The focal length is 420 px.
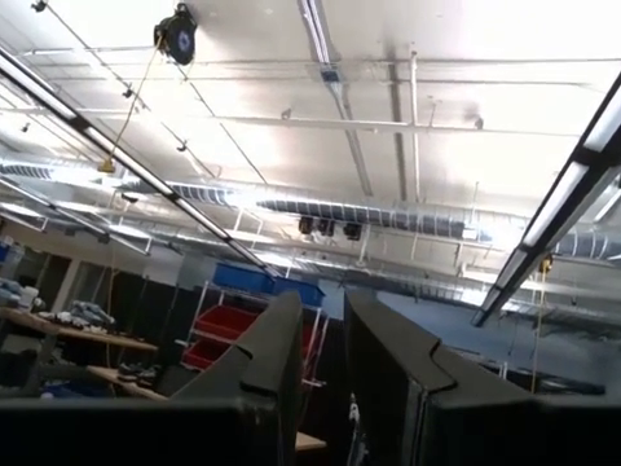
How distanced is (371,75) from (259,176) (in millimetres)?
1980

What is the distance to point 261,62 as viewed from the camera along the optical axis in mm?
2863

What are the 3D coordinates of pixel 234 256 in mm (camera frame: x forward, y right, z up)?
(5365, -986, -312)

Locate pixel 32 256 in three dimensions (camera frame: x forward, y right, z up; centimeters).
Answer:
(529.1, -370.5, -32.1)

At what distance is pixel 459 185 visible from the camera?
3.67 m

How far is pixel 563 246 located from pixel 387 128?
1717 mm

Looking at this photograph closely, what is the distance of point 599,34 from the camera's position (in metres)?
2.11

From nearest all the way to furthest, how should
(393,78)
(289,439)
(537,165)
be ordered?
(289,439) < (393,78) < (537,165)

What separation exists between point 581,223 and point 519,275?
767mm

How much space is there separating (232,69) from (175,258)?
10.195ft

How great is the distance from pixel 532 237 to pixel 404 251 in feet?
7.18

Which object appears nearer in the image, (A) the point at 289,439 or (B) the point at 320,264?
(A) the point at 289,439

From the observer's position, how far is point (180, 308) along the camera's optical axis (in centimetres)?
466.9

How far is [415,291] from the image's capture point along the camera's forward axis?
496.1 cm

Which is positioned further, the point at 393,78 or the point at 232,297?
the point at 232,297

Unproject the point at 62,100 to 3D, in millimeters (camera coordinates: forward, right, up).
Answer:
(2759, -1710, 916)

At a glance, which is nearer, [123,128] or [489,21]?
[489,21]

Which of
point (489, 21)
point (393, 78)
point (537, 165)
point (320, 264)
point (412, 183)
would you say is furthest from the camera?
point (320, 264)

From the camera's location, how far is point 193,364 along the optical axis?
3.58 metres

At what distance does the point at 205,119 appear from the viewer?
368.7 cm

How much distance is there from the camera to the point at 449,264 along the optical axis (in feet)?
15.75

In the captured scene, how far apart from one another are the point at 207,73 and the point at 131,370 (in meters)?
2.38

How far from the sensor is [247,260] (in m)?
5.29
